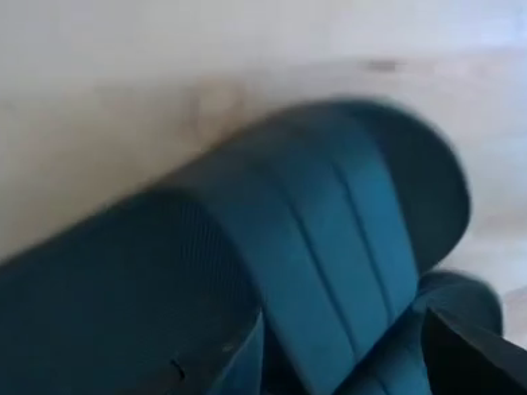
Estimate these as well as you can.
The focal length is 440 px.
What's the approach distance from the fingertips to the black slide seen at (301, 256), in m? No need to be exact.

Roughly 0.03 m.

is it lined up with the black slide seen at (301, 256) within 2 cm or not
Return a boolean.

True

